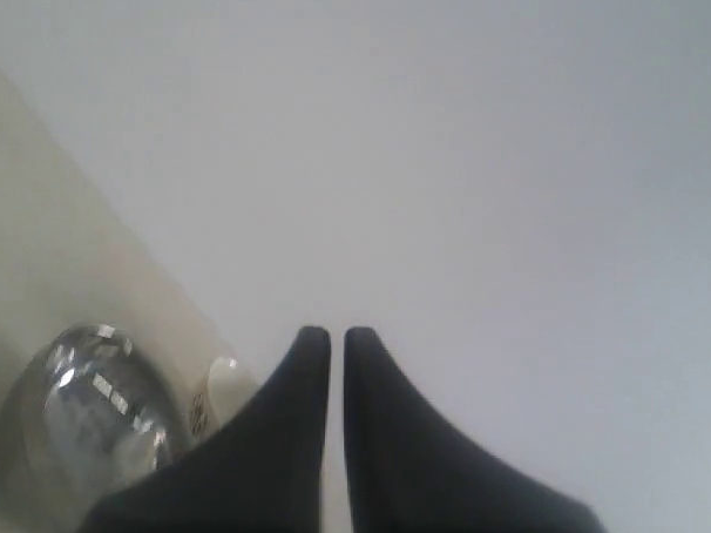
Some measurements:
Measure how far the spot at pixel (215,159) and the pale grey wall @ (503,157) are from each other.
A. 31.3 centimetres
B. 20.7 centimetres
A.
Which one is closer to the lens, the spot at pixel (556,424) or the pale grey wall @ (503,157), in this image?
A. the spot at pixel (556,424)
B. the pale grey wall @ (503,157)
B.
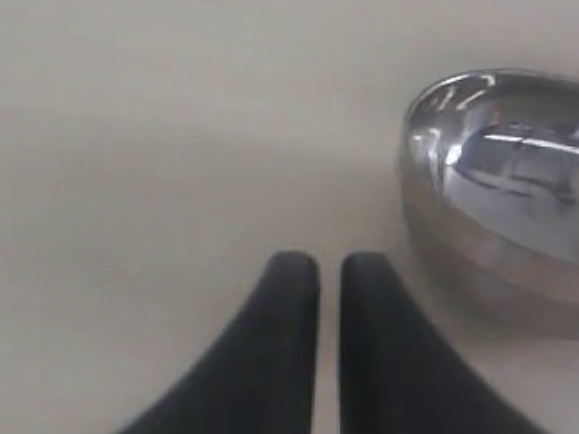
Measure how far the smooth steel bowl @ (563,194) and the spot at pixel (87,111) are from each other.
A. 24.6 centimetres
B. 16.0 centimetres
A.
Which one is closer to the lens, the spot at pixel (132,44) or the spot at pixel (473,226), in this image?
A. the spot at pixel (132,44)
B. the spot at pixel (473,226)
B.
